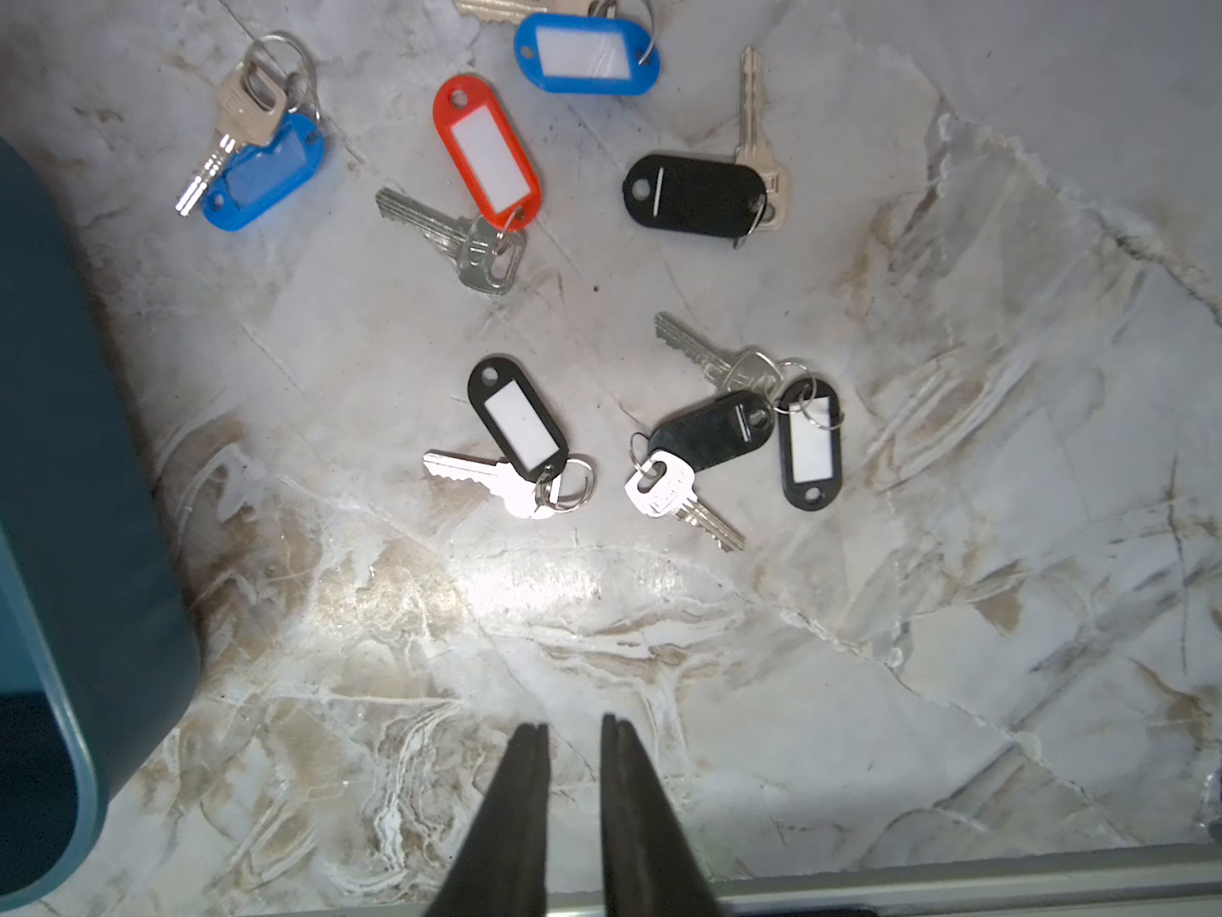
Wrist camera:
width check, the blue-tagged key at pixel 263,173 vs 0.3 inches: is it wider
yes
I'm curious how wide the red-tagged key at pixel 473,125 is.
0.9 inches
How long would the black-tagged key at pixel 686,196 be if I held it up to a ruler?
1.9 inches
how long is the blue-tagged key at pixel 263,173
1.9 inches
